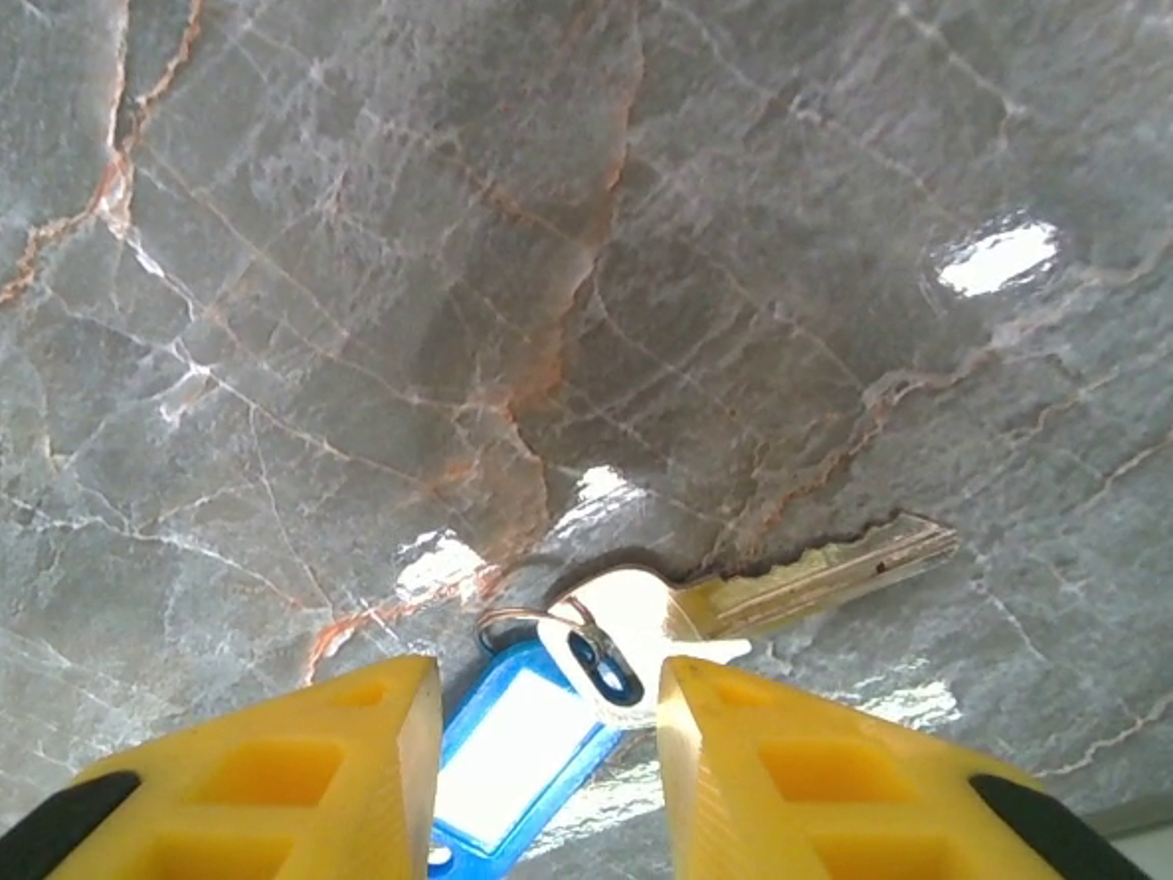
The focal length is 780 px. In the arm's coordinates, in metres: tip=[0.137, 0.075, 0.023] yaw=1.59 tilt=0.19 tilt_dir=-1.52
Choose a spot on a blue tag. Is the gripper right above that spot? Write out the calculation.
Blue tag: at (525, 740)
Going straight down, the gripper lands at: (566, 625)
Gap right in the picture: about -0.005 m
Gap up in the picture: about -0.019 m
Picture right, in the arm's axes = (cos(yaw), sin(yaw)) = (cos(1.59), sin(1.59)) = (-0.019, 1.000)
Picture up, in the arm's axes = (-sin(yaw), cos(yaw)) = (-1.000, -0.019)
Move = gap right * picture right + gap up * picture up = -0.005 * (-0.019, 1.000) + (-0.019) * (-1.000, -0.019) = (0.019, -0.005) m
Goal = tip + move = (0.137, 0.075) + (0.019, -0.005) = (0.156, 0.070) m
Distance to move = sqrt(0.019^2 + (-0.005)^2) = 0.01965 m
Lined up (within 0.02 m)? 0.01965 < 0.02, so yes
